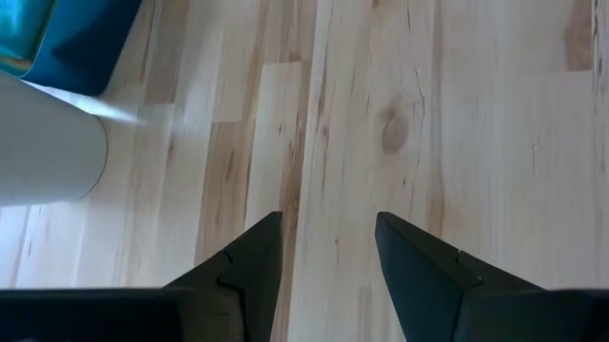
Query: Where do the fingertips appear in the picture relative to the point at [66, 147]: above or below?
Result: In the picture, the fingertips are below the point at [66, 147].
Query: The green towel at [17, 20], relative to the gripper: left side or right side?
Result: Confirmed: left.
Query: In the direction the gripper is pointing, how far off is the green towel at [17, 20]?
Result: 198mm forward.
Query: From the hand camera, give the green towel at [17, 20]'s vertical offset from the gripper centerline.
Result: About 90mm up.
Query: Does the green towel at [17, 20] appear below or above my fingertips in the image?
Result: The green towel at [17, 20] appears above the fingertips in the image.
